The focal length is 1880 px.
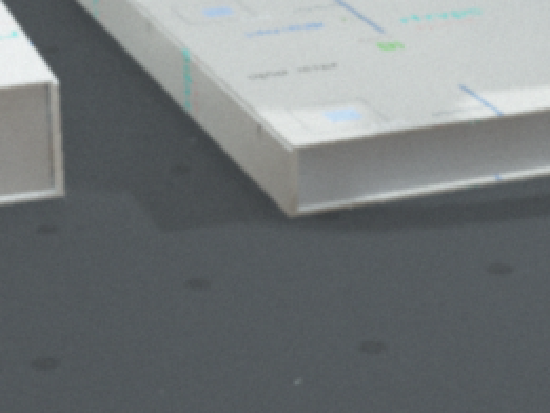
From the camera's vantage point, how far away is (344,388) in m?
0.362

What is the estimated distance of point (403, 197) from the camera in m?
0.445

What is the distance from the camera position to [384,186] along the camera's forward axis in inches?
17.49

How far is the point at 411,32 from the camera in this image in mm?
503

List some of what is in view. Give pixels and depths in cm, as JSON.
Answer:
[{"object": "book", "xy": [416, 51], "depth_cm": 48.9}]
